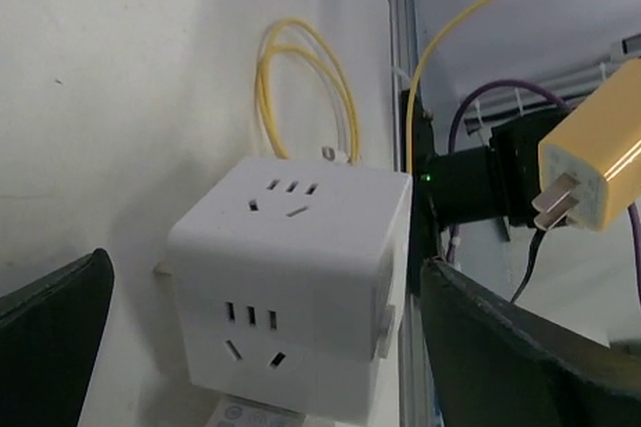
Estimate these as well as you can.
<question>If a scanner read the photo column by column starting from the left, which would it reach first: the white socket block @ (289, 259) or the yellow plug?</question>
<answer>the white socket block</answer>
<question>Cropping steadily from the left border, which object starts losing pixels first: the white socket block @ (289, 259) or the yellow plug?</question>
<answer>the white socket block</answer>
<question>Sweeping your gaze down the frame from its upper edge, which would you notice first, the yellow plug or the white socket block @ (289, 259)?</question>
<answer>the yellow plug</answer>
